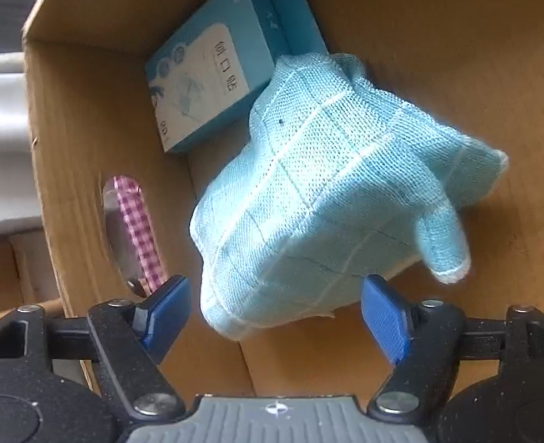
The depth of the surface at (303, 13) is 18cm.
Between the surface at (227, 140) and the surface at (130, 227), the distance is 7cm.
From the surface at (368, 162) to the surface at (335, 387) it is 15cm.
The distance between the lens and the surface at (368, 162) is 11cm.
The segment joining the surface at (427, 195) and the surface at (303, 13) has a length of 11cm.
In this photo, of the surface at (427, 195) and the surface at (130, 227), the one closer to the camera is the surface at (427, 195).
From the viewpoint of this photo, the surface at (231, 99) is 19cm away.
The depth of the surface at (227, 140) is 23cm.
